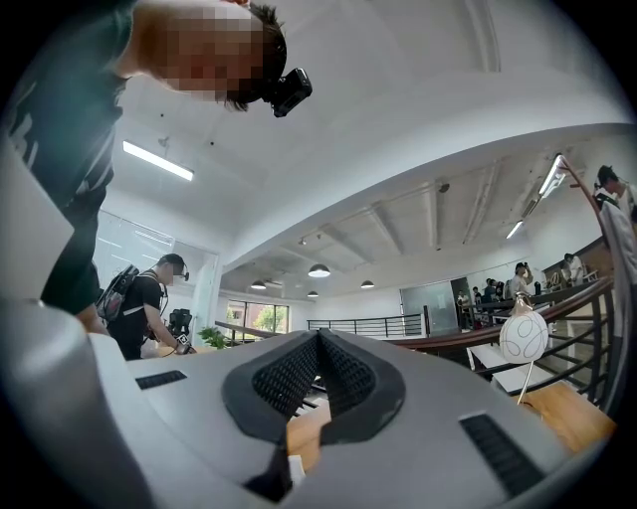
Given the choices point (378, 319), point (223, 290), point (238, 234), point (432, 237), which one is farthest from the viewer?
point (378, 319)

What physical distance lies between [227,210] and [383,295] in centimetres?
660.2

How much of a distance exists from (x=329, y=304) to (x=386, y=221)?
5.075 m

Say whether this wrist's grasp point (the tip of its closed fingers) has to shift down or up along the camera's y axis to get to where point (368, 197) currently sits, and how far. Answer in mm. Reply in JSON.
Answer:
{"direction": "up", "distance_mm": 565}

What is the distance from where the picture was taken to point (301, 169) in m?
2.038

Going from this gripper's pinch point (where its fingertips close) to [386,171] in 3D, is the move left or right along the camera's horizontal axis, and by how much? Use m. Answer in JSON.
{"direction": "right", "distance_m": 0.570}

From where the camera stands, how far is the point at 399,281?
19.827 ft

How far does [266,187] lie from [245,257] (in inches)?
55.91

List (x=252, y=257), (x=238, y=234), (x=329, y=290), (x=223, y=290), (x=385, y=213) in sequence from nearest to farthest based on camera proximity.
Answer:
(x=252, y=257) → (x=238, y=234) → (x=385, y=213) → (x=223, y=290) → (x=329, y=290)

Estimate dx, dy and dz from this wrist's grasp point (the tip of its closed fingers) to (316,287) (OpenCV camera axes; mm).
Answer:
(-161, 1751, 7855)

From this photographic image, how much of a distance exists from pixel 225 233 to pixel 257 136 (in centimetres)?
211.3

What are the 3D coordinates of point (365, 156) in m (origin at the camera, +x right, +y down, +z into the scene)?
(0.465, -0.978, 1.310)

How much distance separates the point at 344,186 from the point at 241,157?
2.297 m

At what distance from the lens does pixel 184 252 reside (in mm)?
2855

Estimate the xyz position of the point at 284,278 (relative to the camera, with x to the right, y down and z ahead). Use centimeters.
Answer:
(-163.4, 114.8, 686.9)

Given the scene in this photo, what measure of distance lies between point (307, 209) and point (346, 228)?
122.44 inches

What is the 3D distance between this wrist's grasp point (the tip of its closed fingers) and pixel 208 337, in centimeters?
160.5

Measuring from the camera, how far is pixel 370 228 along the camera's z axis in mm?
4515

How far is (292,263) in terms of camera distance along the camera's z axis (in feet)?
21.316

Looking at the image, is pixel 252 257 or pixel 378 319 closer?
pixel 252 257

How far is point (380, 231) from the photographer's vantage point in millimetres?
4581

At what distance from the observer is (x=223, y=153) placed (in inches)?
86.62

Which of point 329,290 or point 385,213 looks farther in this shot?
point 329,290

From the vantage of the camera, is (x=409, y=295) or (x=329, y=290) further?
(x=329, y=290)

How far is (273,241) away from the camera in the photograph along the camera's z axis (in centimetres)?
201.9

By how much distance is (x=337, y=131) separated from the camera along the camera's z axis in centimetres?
177.6

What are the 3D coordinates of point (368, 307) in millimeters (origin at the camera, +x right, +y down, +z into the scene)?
(2258, 2433, 6448)
